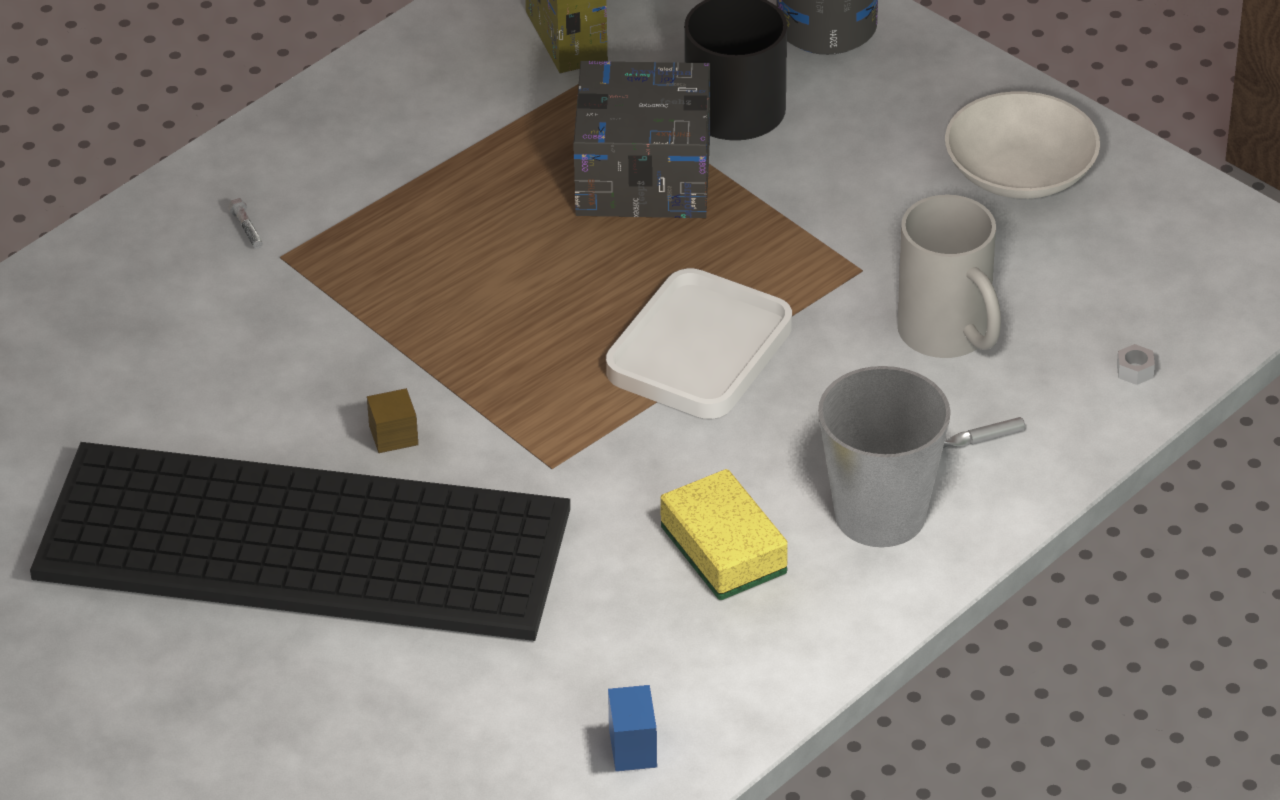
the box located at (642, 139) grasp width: 0.10 metres
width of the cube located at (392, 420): 0.03 metres
